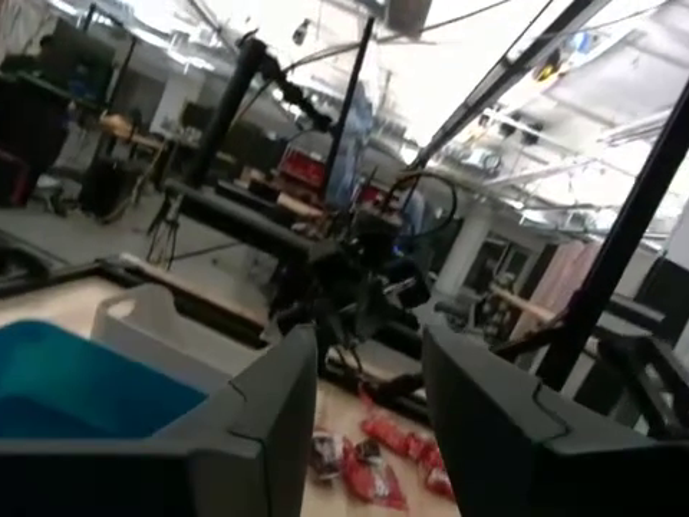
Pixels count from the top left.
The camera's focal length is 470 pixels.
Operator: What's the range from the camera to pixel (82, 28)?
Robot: roughly 4.167m
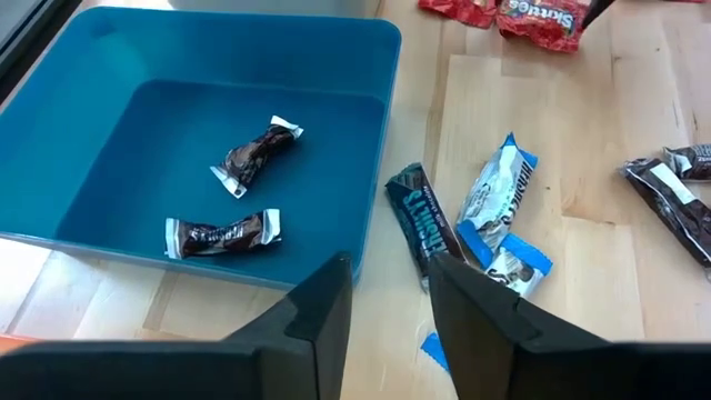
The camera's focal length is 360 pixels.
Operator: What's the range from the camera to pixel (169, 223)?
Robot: roughly 0.237m
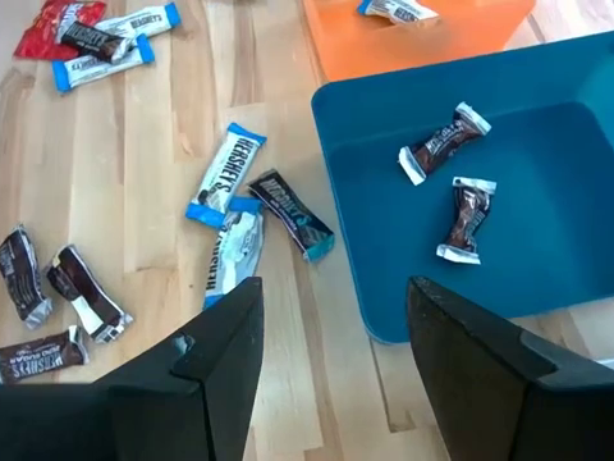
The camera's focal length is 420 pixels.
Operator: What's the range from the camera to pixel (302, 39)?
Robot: roughly 0.406m
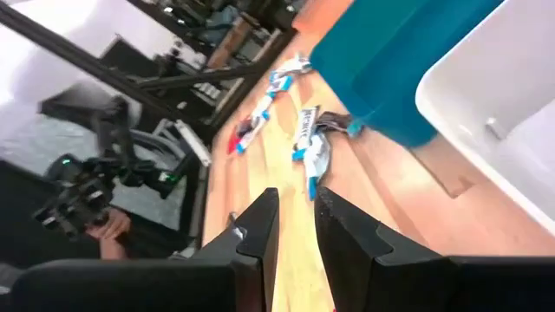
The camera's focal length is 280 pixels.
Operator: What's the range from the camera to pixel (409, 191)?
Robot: roughly 0.202m
